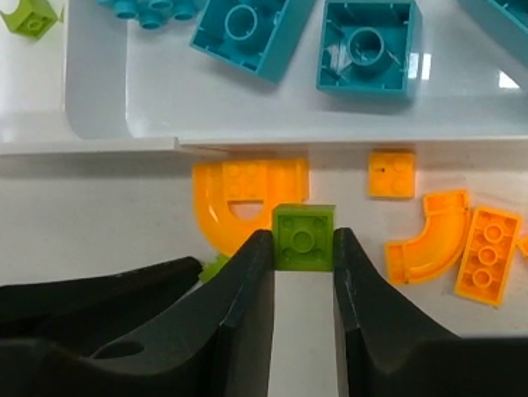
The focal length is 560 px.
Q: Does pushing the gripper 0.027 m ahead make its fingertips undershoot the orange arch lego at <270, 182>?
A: yes
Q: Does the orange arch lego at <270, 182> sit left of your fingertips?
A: yes
